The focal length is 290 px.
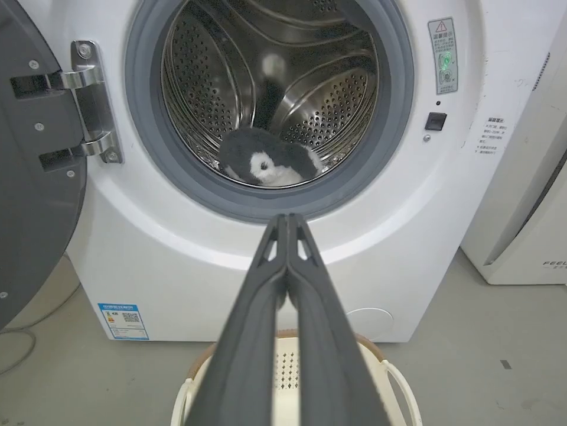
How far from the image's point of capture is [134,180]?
398 millimetres

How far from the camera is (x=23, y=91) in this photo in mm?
277

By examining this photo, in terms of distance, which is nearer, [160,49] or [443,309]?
[160,49]

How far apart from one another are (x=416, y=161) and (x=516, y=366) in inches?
21.69

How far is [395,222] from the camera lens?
0.427 meters

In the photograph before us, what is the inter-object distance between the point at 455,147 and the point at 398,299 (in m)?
0.286

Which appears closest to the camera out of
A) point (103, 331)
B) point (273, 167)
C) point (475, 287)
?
point (273, 167)

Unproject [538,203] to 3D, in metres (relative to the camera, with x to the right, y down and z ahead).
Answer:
(0.591, -0.022, 0.635)

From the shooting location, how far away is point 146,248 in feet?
1.444

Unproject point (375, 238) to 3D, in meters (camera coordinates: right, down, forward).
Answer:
(0.140, 0.040, 0.441)

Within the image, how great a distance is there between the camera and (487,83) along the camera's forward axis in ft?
1.017

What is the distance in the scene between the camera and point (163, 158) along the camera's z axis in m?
0.379

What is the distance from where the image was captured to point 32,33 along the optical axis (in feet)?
0.836

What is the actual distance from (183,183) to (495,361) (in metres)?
0.725

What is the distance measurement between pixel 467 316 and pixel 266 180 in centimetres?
60.6

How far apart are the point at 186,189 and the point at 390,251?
1.042ft

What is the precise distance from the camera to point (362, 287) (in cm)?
49.4

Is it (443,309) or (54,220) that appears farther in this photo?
(443,309)

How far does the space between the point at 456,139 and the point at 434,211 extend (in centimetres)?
10.4

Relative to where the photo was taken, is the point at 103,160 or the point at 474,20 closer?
the point at 474,20

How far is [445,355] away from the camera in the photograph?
60.8 cm

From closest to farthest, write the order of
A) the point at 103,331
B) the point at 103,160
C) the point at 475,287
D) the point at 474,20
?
1. the point at 474,20
2. the point at 103,160
3. the point at 103,331
4. the point at 475,287

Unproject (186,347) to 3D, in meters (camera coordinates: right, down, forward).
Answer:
(-0.199, 0.275, 0.601)
